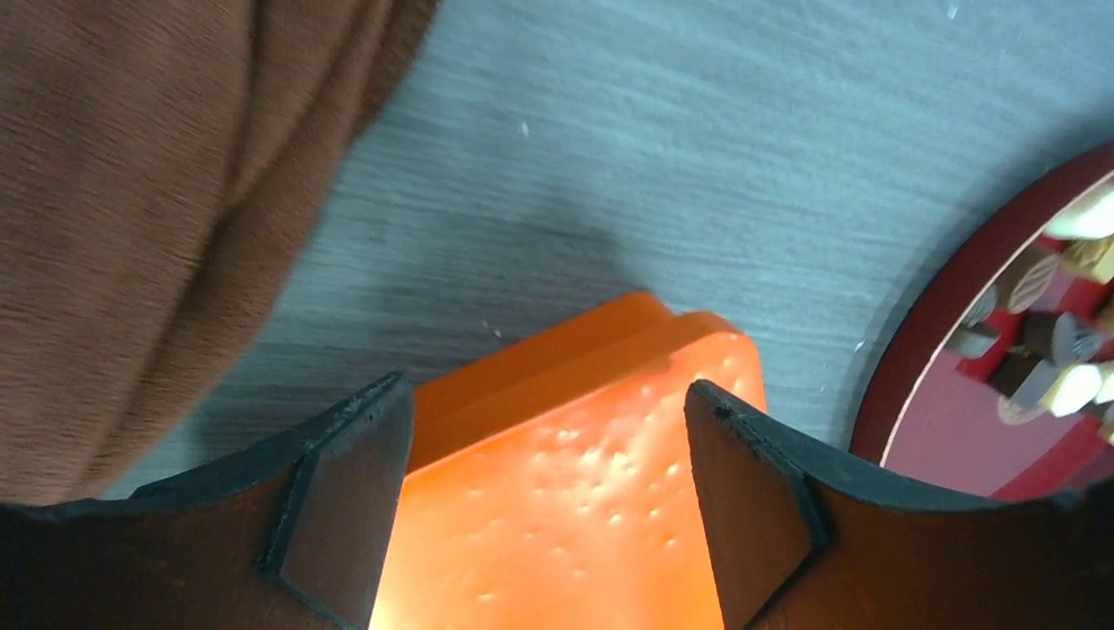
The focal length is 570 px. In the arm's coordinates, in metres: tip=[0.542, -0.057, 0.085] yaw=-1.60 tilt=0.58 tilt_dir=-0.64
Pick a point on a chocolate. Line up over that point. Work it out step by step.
Chocolate: pixel (1022, 282)
Spot straight below the gripper: (490, 304)
Error right in the picture ≈ 0.258 m
Error up in the picture ≈ -0.016 m (measured parallel to the ground, though from here the point appears above the landing spot)
Picture right, in the arm's axes = (cos(yaw), sin(yaw)) = (cos(-1.60), sin(-1.60)) = (-0.029, -1.000)
Picture up, in the arm's axes = (-sin(yaw), cos(yaw)) = (1.000, -0.029)
Move = error right * picture right + error up * picture up = 0.258 * (-0.029, -1.000) + (-0.016) * (1.000, -0.029) = (-0.023, -0.258) m
Goal = tip + move = (0.542, -0.057) + (-0.023, -0.258) = (0.519, -0.315) m
Length of the move = sqrt((-0.023)^2 + (-0.258)^2) = 0.259 m
Lined up before moving (within 0.02 m)? 0.259 >= 0.02, so no
